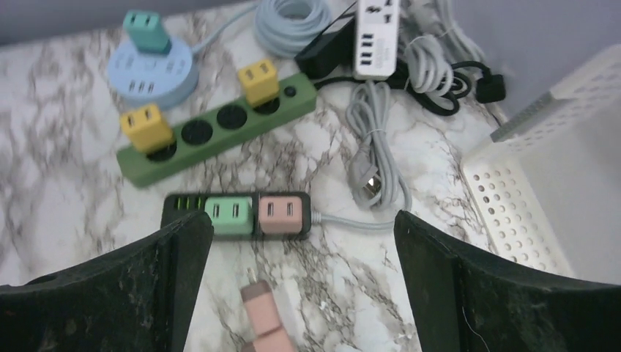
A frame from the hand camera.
**Question:** The round blue socket would fall on which page of a book spread, left or right, if the image is printed as-is?
**Answer:** left

**Question:** To close the sideways distance to the green plug at (231, 213), should the arm shift right or left as seen by the wrist camera?
**Answer:** left

**Question:** In the camera image, which side of the green plug at (231, 213), left or right, is the one nearer the gripper?
**Answer:** right

**Question:** Supposing the image were spun a quarter turn four times, would the pink plug at (279, 213) lie to the left or right of the round blue socket?
**Answer:** right

